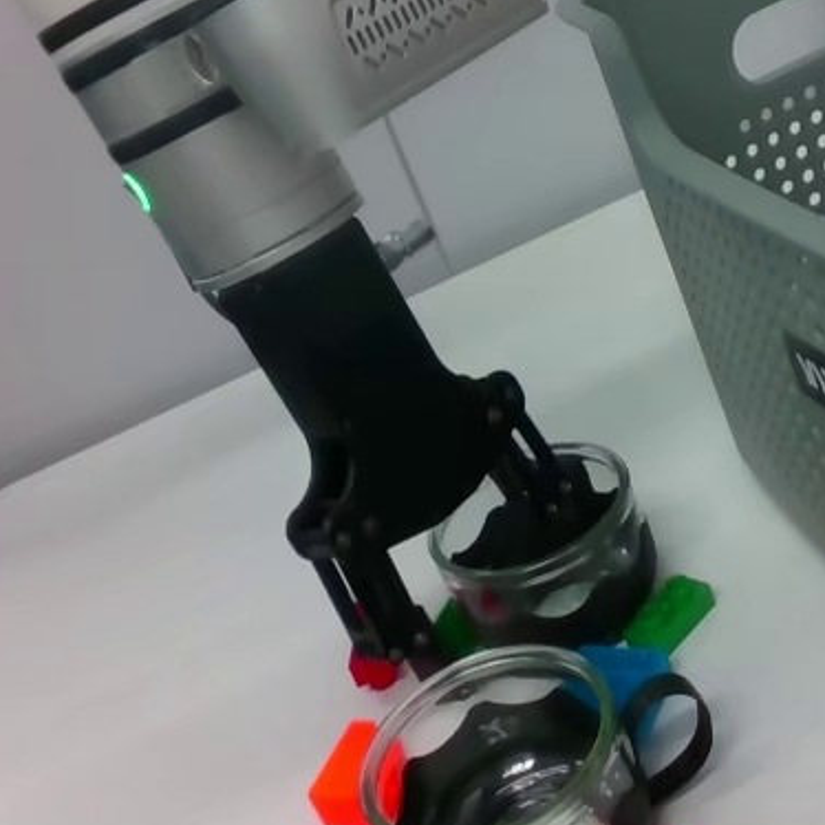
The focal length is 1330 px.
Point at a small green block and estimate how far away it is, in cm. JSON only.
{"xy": [678, 609], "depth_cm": 45.5}
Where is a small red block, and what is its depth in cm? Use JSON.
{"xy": [334, 793], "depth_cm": 42.5}
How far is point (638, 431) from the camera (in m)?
0.580
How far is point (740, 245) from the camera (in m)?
0.380
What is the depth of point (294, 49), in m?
0.335
